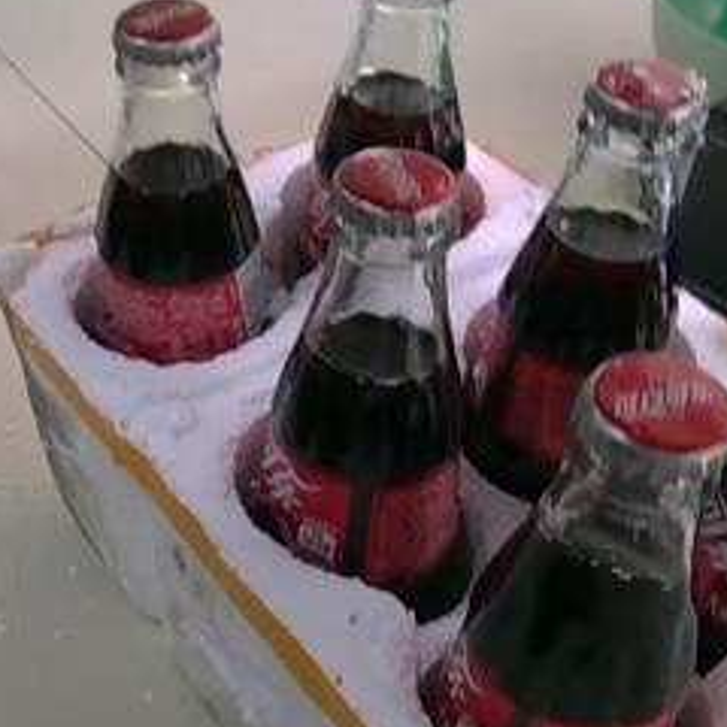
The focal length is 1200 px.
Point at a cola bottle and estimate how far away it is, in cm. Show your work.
Pixel: (349, 474)
Opposite edges: (339, 166), (356, 577)
Span in the image = √((356 - 339)² + (577 - 166)²) = 411 px
Real span ≈ 9.5 cm
Distance = focal length · real span / span in the image = 1200 · 9.5 / 411 = 27.7 cm
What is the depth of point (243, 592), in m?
0.279
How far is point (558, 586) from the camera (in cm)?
22.1
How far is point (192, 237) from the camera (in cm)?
31.5
